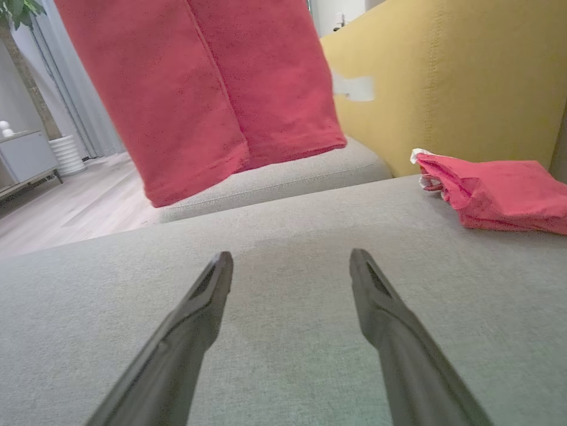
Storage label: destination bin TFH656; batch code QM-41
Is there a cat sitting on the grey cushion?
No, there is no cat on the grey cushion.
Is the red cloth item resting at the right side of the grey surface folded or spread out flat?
It is folded.
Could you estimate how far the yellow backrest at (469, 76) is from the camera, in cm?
52.4 cm.
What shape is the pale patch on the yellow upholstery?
The pale patch is roughly rectangular.
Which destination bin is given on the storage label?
The destination bin is TFH656.
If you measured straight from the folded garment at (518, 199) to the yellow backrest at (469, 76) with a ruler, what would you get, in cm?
35.3 cm.
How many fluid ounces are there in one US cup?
There are 8 US fluid ounces in one US cup.
